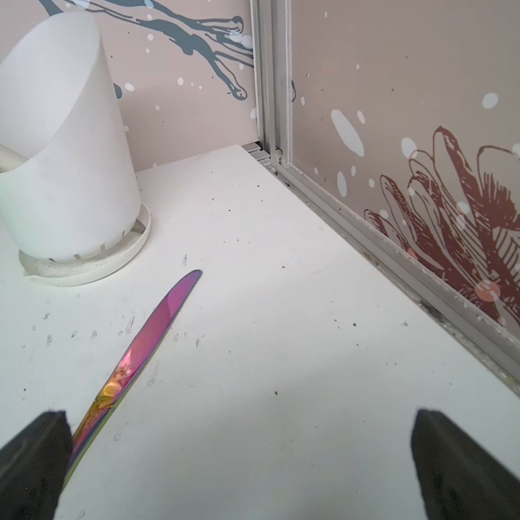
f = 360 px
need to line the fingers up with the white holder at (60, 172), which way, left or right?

left

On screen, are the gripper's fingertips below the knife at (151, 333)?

yes

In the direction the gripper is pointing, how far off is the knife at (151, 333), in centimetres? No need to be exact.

14 centimetres

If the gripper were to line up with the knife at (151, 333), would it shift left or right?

left

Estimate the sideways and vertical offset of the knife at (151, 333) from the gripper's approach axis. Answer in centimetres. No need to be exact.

left 6 centimetres, down 9 centimetres

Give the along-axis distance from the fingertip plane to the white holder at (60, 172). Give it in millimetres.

184 millimetres

